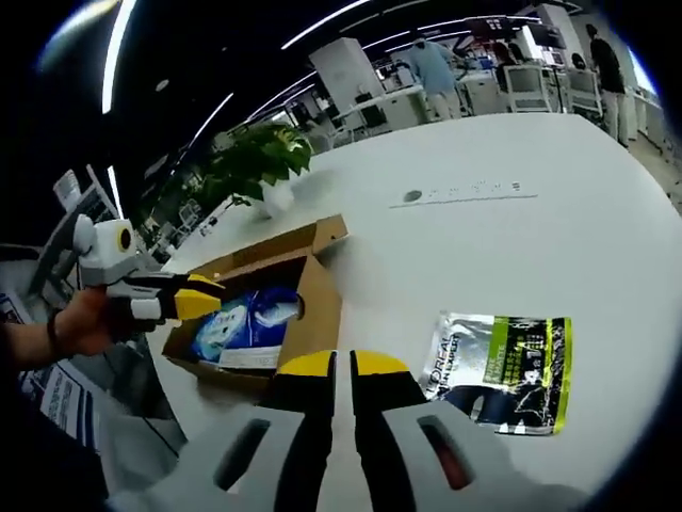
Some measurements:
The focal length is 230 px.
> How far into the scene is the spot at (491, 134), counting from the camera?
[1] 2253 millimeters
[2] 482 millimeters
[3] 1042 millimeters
[2]
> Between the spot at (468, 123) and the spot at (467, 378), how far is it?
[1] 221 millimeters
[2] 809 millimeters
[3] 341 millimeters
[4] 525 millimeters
[2]
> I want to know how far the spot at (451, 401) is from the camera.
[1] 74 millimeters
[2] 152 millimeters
[2]
